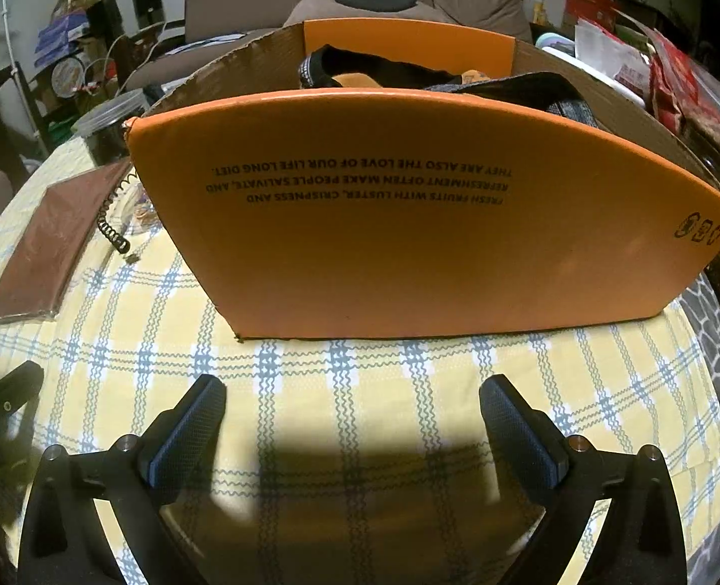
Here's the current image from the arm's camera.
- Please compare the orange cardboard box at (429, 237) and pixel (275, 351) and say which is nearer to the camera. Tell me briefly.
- The closer one is the orange cardboard box at (429, 237).
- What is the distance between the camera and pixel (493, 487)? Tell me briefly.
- Depth: 0.086m.
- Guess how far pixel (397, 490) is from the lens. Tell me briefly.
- Depth: 0.087m.
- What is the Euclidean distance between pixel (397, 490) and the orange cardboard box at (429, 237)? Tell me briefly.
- Best guess: 0.080m.
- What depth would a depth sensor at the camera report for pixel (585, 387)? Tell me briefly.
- Maybe 0.106m.
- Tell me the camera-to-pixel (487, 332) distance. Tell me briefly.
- The depth is 0.118m.
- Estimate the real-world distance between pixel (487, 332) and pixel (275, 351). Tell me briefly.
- About 0.085m, straight-line.
